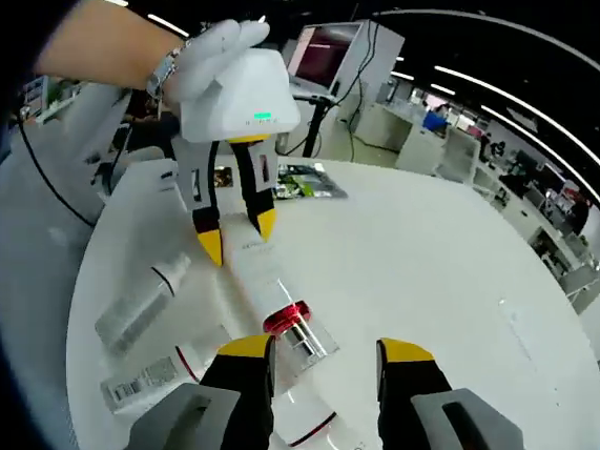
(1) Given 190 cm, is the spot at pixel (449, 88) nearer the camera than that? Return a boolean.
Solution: false
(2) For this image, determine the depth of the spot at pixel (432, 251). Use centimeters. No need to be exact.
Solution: 31 cm
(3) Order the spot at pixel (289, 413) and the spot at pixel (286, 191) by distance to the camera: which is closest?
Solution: the spot at pixel (289, 413)
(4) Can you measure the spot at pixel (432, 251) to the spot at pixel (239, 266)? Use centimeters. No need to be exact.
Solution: 30 cm
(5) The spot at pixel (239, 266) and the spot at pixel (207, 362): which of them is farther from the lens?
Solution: the spot at pixel (239, 266)
